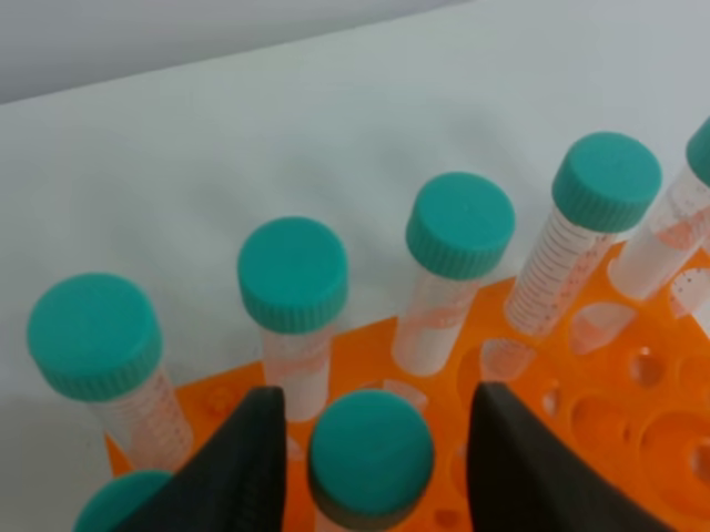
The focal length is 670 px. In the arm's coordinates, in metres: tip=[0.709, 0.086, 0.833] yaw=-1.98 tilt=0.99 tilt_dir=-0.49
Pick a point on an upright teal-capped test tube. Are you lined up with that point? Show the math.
Upright teal-capped test tube: pixel (372, 454)
Where the gripper would land, going straight down: (379, 434)
Gap right in the picture ≈ -0.004 m
Gap up in the picture ≈ -0.011 m
Picture right, in the arm's axes = (cos(yaw), sin(yaw)) = (cos(-1.98), sin(-1.98)) = (-0.398, -0.917)
Picture up, in the arm's axes = (-sin(yaw), cos(yaw)) = (0.917, -0.398)
Move = gap right × picture right + gap up × picture up = -0.004 × (-0.398, -0.917) + (-0.011) × (0.917, -0.398) = (-0.008, 0.008) m
New position = tip + move = (0.709, 0.086) + (-0.008, 0.008) = (0.701, 0.094) m
Length of the move = √((-0.008)² + 0.008²) = 0.011 m
Lined up (within 0.02 m)? 0.011 < 0.02, so yes
